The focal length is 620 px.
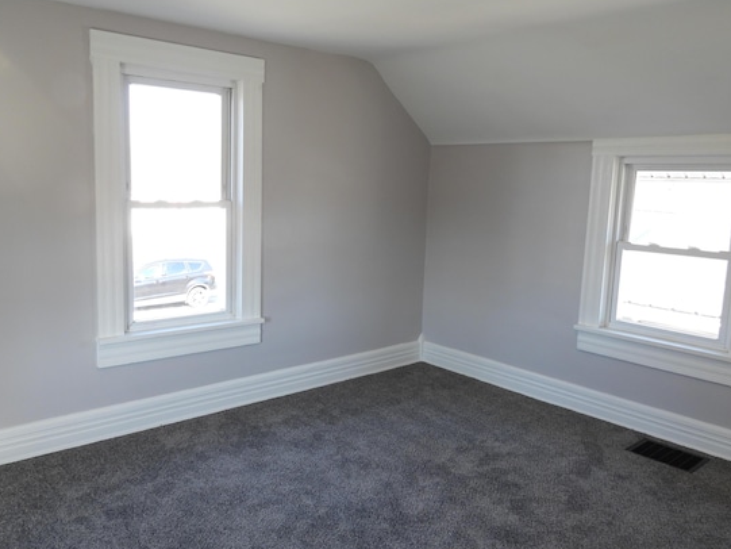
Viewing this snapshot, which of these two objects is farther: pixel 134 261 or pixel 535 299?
pixel 535 299

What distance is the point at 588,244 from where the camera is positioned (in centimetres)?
391

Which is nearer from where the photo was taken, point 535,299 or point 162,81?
point 162,81

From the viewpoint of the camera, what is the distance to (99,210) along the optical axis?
10.3ft

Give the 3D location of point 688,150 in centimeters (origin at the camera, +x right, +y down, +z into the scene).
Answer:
(178, -68, 343)

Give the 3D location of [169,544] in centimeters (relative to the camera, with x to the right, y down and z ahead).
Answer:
(-78, 107, 243)

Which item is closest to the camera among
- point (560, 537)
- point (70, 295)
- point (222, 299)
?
point (560, 537)

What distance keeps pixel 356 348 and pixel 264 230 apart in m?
1.19

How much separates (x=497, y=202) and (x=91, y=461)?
3.04 m

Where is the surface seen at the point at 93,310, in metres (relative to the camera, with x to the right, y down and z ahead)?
(-1.44, 0.19, 3.22)

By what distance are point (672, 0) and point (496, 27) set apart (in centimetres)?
84

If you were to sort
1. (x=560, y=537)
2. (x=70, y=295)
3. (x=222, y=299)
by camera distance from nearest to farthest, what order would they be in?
(x=560, y=537) → (x=70, y=295) → (x=222, y=299)

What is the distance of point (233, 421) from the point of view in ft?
12.0

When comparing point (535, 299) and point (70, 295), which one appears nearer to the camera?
point (70, 295)

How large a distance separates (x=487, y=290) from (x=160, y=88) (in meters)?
2.59

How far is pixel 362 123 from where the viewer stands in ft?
14.0

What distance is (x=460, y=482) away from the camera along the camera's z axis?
304 centimetres

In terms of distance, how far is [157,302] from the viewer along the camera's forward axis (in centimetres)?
355

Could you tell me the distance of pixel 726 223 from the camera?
11.2 feet

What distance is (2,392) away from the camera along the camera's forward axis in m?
2.99

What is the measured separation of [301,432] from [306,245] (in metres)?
1.24

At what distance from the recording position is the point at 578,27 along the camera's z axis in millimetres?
3024

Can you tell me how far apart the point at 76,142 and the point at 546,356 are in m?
3.15
